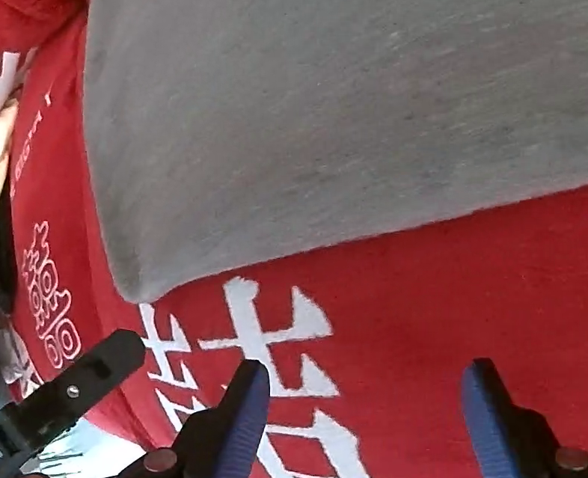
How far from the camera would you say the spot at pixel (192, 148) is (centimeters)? 19.1 centimeters
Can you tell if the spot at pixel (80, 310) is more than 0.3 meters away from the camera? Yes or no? yes
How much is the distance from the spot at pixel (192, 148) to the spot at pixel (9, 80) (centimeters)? 52.1 centimeters
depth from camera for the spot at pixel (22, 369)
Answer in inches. 31.4 inches
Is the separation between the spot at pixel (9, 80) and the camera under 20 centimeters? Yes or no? no
